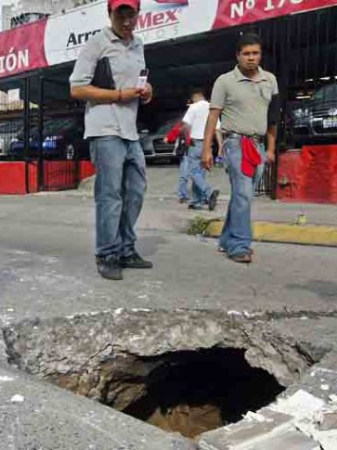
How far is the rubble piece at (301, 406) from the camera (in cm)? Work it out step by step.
Edge pixels: (269, 407), (325, 403)
True span ≈ 16.4 cm
Span in pixels = √((325 - 269)² + (407 - 403)²) = 56 px
Focal length ≈ 510 px
Distance from the camera = focal length × true span / span in pixels = 510 × 16.4 / 56 = 149.4 cm
